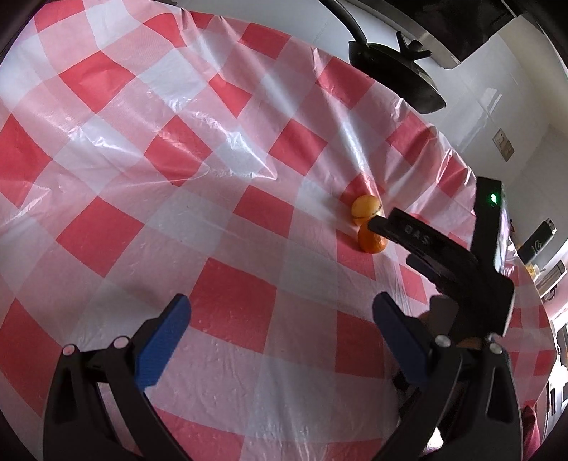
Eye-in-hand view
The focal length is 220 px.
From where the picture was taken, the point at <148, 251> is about 13 cm away.
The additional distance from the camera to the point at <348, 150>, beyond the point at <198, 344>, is 15 cm.
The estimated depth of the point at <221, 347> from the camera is 11 cm.
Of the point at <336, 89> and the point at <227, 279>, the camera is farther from the point at <336, 89>.
